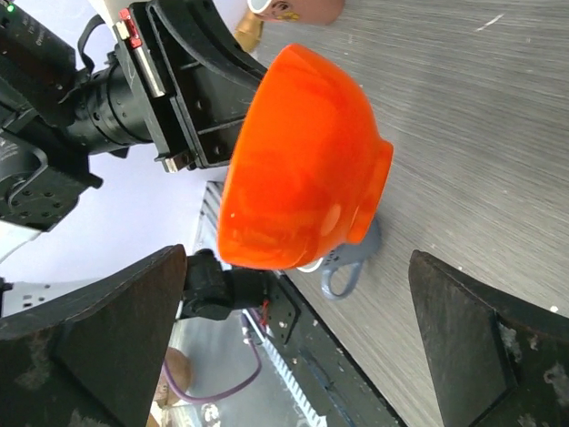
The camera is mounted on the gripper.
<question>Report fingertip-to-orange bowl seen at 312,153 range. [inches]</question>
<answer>about 1.5in</answer>
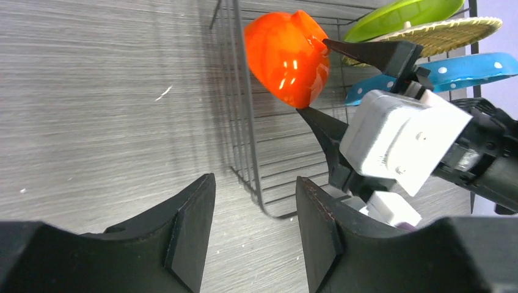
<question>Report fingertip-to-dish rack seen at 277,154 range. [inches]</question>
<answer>about 8.7in</answer>
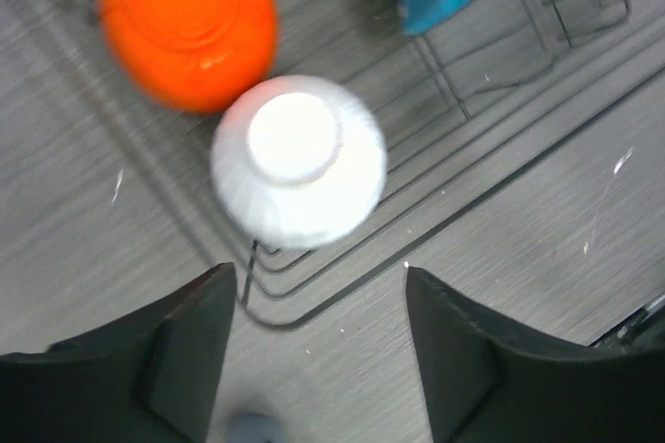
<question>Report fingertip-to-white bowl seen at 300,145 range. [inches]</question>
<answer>about 3.8in</answer>
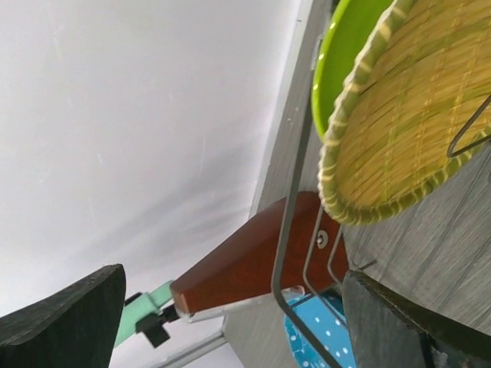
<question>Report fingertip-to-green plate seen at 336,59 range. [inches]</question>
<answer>about 4.8in</answer>
